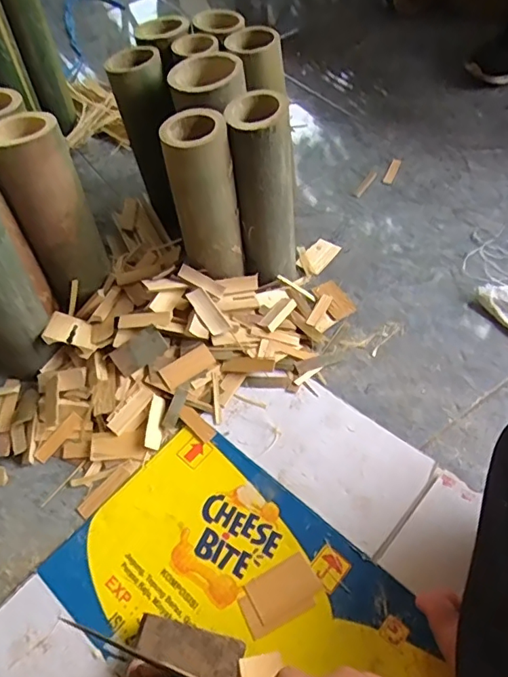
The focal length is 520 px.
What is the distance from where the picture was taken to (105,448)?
0.667 m

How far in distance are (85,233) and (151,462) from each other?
33.8cm

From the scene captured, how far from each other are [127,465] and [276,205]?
0.394m

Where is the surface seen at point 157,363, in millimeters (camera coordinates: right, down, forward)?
(-131, 35, 707)

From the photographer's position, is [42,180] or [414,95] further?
[414,95]

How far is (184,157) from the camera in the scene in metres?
0.604

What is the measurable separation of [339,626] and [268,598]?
3.03 inches

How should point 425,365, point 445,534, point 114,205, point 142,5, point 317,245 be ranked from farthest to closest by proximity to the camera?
point 142,5 > point 114,205 > point 317,245 > point 425,365 > point 445,534

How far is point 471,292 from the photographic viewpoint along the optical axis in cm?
77.6

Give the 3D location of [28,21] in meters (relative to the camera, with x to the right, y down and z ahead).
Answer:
(-0.406, -0.572, 0.938)

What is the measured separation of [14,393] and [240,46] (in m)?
0.601

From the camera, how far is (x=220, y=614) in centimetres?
54.8

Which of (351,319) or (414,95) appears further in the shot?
(414,95)

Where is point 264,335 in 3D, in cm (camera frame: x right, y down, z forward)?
(1.4, -0.4, 73.0)

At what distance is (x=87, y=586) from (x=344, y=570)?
284 millimetres

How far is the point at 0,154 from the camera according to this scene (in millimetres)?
622

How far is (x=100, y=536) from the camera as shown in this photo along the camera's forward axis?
604 millimetres

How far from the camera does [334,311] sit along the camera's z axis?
78.0 centimetres

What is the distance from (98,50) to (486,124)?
113.8 centimetres

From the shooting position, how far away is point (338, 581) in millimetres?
559

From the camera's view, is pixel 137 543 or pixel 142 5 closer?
pixel 137 543

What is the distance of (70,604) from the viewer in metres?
0.564

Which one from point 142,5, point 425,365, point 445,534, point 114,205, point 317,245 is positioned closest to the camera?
point 445,534
